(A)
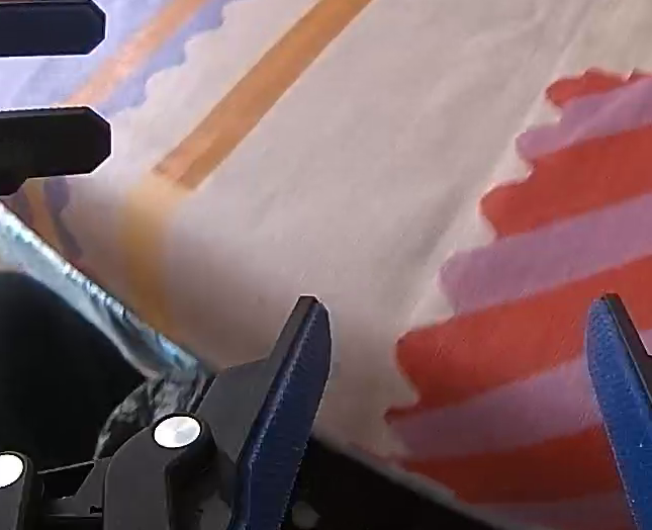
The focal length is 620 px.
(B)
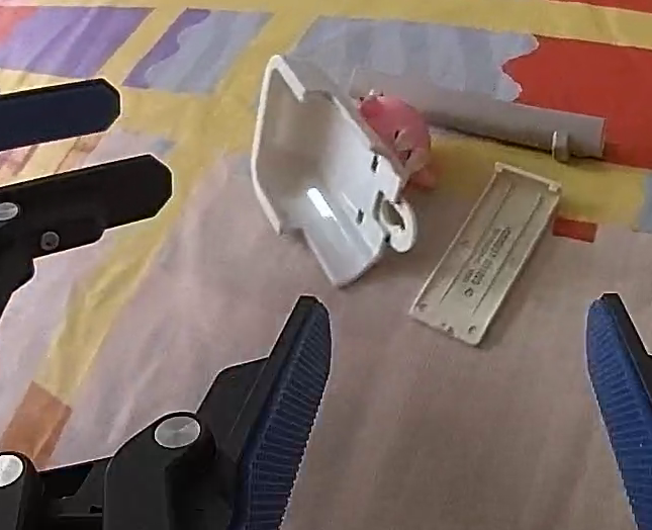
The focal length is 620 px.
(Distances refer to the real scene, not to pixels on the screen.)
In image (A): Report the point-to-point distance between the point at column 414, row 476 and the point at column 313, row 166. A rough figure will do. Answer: 4 inches
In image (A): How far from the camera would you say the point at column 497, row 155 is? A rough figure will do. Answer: 7 inches
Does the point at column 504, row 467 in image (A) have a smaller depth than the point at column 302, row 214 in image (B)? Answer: yes
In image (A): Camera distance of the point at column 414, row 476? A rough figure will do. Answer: 7 inches
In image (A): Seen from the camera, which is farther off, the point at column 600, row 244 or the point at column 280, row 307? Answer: the point at column 280, row 307
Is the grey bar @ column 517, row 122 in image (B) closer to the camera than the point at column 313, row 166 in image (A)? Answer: yes
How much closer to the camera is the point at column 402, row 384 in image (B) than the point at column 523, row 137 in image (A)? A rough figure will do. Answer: 1 inch
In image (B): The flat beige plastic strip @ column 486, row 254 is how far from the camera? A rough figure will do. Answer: 6 inches
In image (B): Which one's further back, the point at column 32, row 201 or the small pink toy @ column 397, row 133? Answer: the small pink toy @ column 397, row 133
